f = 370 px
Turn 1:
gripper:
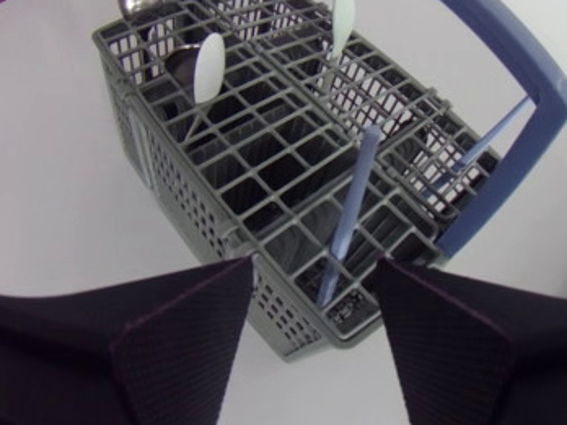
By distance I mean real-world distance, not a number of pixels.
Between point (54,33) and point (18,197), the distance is 22.3 cm.
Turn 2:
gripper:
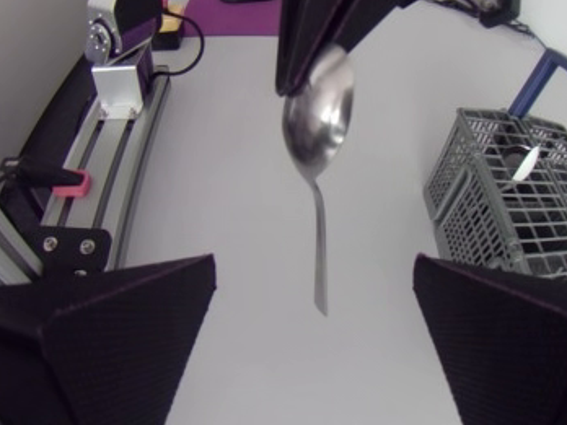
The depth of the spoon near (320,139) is 10.1 cm.
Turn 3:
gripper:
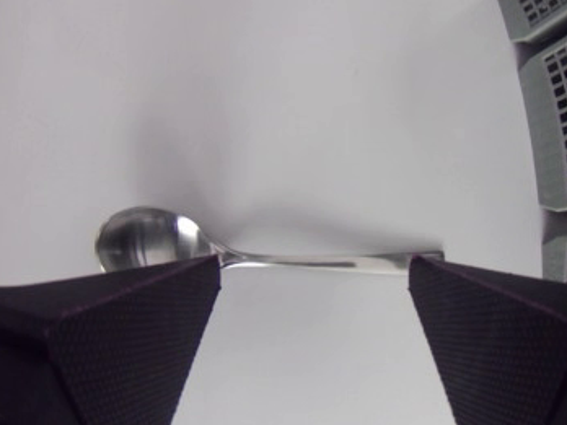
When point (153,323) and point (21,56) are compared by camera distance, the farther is point (21,56).
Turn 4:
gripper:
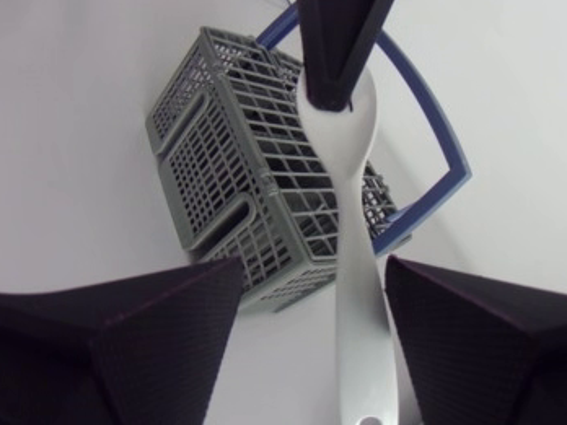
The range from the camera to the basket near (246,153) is 24.0 cm.
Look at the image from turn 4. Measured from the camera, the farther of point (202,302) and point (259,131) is point (259,131).
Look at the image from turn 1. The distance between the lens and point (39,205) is 25.0 cm.
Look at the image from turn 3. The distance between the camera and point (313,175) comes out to 13.8 cm.
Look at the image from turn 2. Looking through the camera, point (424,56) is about 61.1 cm away.
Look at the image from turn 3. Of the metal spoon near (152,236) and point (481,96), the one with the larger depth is point (481,96).
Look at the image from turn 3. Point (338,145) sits 14.1 cm from the camera.
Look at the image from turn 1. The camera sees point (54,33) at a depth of 34.0 cm.
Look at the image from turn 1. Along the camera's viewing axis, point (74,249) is 24.1 cm out.
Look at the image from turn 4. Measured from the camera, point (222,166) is 26.8 cm away.
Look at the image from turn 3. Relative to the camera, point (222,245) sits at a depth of 12.8 cm.
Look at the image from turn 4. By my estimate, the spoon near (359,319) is 9.6 cm from the camera.
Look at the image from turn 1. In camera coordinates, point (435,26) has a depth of 48.0 cm.
